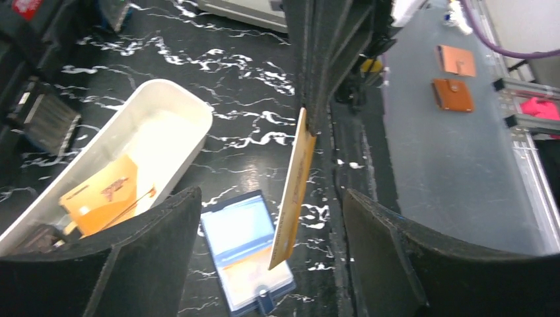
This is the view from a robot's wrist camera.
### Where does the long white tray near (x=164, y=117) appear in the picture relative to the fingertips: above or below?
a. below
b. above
b. above

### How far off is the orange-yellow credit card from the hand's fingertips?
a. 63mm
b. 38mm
b. 38mm

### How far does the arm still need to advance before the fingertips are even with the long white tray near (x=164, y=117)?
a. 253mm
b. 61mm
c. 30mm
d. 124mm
a. 253mm

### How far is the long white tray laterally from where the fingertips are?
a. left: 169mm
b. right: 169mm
a. left: 169mm

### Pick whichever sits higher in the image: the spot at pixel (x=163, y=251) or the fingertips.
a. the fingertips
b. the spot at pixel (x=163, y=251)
a. the fingertips

